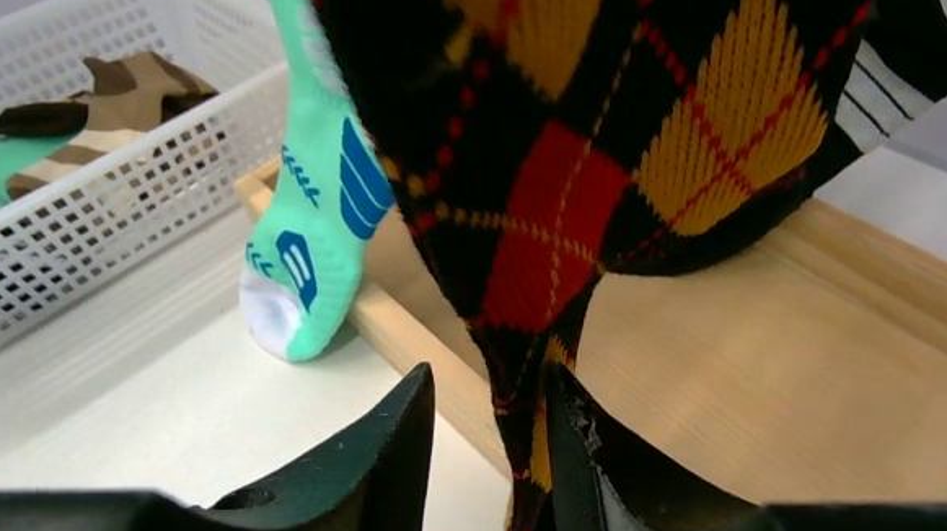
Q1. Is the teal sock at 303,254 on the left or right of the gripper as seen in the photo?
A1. left

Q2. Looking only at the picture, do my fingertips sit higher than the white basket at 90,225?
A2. no

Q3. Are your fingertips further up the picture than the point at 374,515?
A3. yes

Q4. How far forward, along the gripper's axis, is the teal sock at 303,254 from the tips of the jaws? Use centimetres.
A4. 17.3

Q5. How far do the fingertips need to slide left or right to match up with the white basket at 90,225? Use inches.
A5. 10.3 to the left

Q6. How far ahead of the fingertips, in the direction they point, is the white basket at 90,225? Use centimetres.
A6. 21.3

